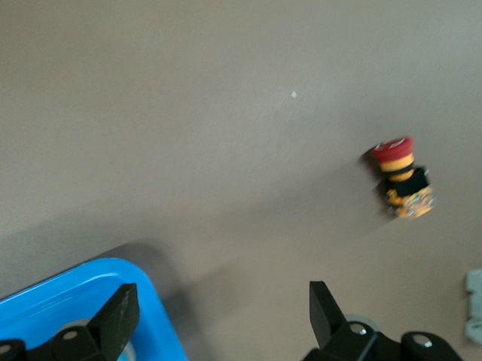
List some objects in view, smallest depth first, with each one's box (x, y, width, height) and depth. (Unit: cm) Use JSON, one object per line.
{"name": "blue plastic tray", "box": [0, 259, 187, 102], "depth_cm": 23.9}
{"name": "small toy figure", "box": [371, 137, 64, 81], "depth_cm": 28.5}

